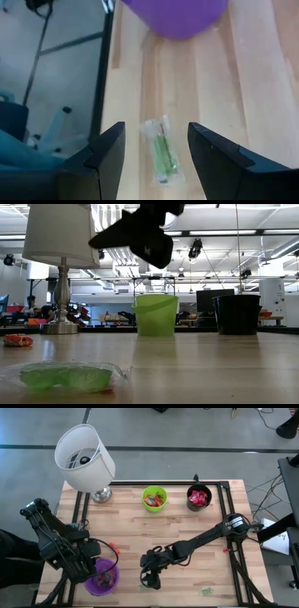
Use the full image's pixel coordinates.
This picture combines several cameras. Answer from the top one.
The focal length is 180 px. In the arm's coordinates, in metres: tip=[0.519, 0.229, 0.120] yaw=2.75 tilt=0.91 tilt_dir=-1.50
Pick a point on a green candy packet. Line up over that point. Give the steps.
Green candy packet: pixel (162, 154)
Going straight down, the gripper lands at: (205, 156)
Offset right in the picture: about -0.047 m
Offset up in the picture: about 0.006 m
Picture right, in the arm's axes = (cos(yaw), sin(yaw)) = (cos(2.75), sin(2.75)) = (-0.924, 0.382)
Picture up, in the arm's axes = (-sin(yaw), cos(yaw)) = (-0.382, -0.924)
Move = offset right * picture right + offset up * picture up = -0.047 * (-0.924, 0.382) + 0.006 * (-0.382, -0.924) = (0.041, -0.023) m
New position = tip + move = (0.519, 0.229) + (0.041, -0.023) = (0.560, 0.206) m
Distance to move = sqrt(0.041^2 + (-0.023)^2) = 0.047 m
Lined up before the move (within 0.02 m)? 0.047 >= 0.02, so no
